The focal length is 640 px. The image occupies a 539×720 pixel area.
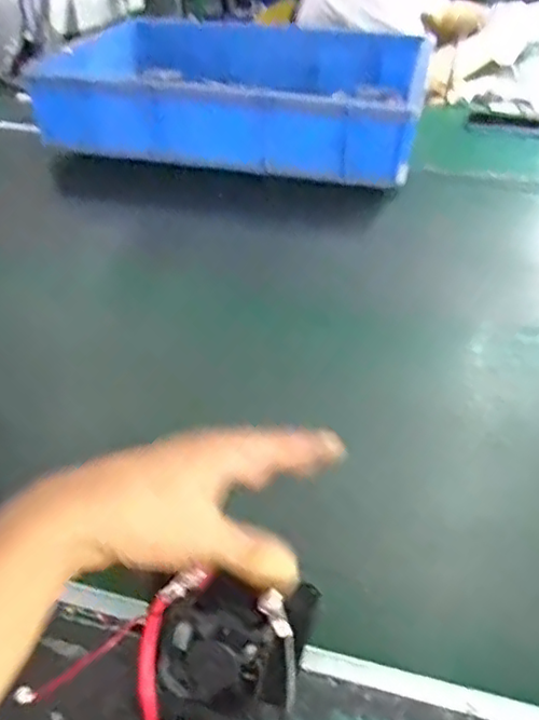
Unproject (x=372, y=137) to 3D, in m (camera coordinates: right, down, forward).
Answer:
(0.138, -0.298, 0.880)

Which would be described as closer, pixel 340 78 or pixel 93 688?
pixel 93 688

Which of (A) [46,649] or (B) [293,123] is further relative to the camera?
(B) [293,123]

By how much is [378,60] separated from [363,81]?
0.042m

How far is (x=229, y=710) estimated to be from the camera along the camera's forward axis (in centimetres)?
37.3

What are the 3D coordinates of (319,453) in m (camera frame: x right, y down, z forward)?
(0.029, 0.054, 0.369)

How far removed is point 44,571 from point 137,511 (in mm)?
48

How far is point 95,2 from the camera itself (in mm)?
1492

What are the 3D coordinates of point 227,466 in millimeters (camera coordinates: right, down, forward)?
(-22, 56, 334)

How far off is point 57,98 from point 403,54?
0.608 metres

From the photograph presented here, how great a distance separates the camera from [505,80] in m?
1.321

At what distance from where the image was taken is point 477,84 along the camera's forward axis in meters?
1.284

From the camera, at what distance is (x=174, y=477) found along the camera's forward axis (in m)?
0.319

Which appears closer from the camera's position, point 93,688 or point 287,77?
point 93,688

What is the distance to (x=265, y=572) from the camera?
0.321 m

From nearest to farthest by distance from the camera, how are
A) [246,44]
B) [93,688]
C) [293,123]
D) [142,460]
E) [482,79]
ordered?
[142,460]
[93,688]
[293,123]
[246,44]
[482,79]

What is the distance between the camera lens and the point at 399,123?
0.865 metres

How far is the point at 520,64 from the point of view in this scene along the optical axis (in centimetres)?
139.6

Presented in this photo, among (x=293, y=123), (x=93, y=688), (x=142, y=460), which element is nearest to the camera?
(x=142, y=460)

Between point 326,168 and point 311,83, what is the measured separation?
14.84 inches

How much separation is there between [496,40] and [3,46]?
0.992 meters

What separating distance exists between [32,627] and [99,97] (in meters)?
0.861

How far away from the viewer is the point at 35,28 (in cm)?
125.0
